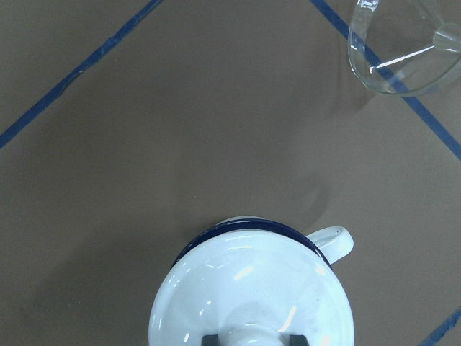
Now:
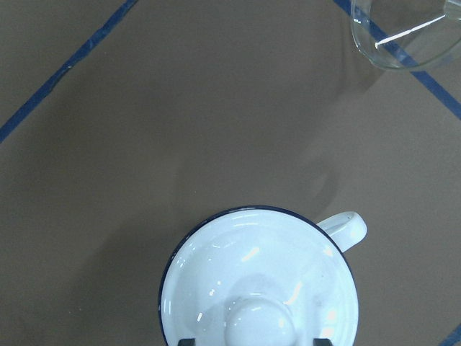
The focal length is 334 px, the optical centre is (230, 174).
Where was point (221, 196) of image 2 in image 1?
[219, 202]
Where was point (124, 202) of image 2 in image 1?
[127, 203]
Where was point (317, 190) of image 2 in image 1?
[308, 201]
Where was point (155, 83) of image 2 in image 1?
[162, 92]
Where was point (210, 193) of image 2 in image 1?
[209, 199]
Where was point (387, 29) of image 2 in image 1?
[381, 55]
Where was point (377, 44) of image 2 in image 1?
[371, 68]
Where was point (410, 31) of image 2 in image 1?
[403, 58]
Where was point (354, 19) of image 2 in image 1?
[351, 45]
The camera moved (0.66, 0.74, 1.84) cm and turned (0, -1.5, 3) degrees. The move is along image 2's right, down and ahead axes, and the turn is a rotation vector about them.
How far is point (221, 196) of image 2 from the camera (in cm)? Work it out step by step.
In image 1: (219, 202)
Lens distortion: small
Without the rotation = (219, 202) rotated by (0, 1.5, -3) degrees = (229, 202)
Disparity in x = 229 - 221 = 8 px, too small to triangulate
Estimated depth ≈ 28.8 cm
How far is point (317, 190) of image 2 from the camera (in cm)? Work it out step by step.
In image 1: (308, 201)
Lens distortion: small
Without the rotation = (308, 201) rotated by (0, 1.5, -3) degrees = (319, 197)
Disparity in y = 197 - 190 = 7 px, too small to triangulate
Estimated depth ≈ 28.4 cm
